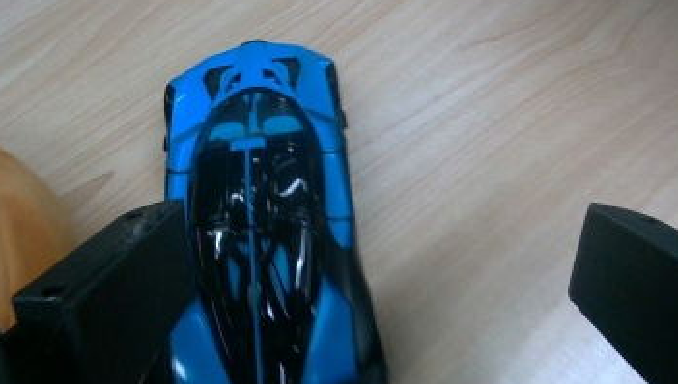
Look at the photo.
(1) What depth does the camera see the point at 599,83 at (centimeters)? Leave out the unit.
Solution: 18.0
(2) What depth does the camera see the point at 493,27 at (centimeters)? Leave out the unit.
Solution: 19.5
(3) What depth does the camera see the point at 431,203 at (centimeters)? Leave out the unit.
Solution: 16.2
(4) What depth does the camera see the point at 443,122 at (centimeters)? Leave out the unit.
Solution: 17.6
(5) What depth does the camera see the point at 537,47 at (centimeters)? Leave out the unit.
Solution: 18.9
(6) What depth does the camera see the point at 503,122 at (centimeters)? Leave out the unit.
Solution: 17.5
